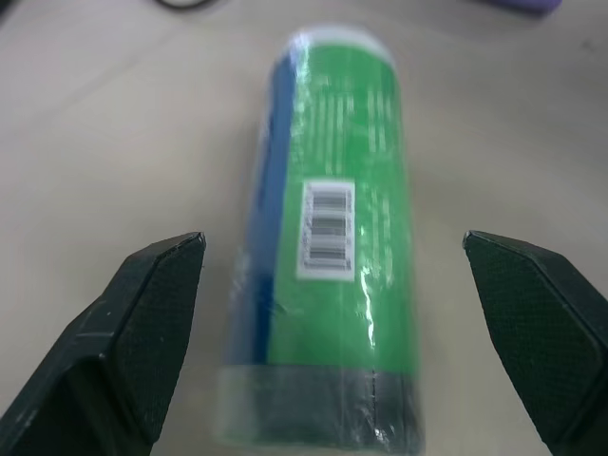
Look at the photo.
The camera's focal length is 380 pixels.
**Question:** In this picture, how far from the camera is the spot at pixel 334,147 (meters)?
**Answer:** about 0.110 meters

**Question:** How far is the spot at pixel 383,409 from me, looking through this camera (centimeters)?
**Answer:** about 8.1 centimeters

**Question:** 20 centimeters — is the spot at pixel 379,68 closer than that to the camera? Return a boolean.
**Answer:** true

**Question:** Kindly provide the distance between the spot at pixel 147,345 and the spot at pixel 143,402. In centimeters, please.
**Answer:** about 1.0 centimeters

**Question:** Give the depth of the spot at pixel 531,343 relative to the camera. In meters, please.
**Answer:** about 0.073 meters

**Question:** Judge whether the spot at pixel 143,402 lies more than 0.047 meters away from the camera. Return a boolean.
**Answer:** true

